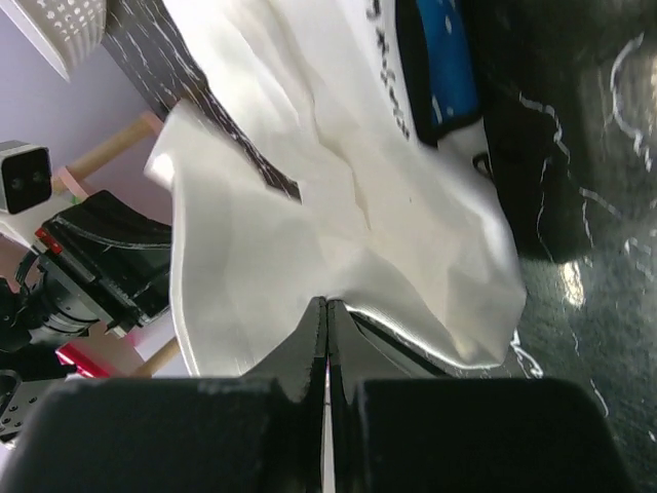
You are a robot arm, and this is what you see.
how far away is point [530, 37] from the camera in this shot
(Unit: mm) It's roughly 121 millimeters from the lens.
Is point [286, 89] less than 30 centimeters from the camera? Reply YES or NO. YES
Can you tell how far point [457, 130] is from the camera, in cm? Estimated at 14.6 centimeters.
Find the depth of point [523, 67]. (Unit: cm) Roughly 12.9 centimeters from the viewpoint.
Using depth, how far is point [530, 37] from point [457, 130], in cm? Roughly 3.6 centimeters.
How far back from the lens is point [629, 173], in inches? Somewhere near 5.0 inches.
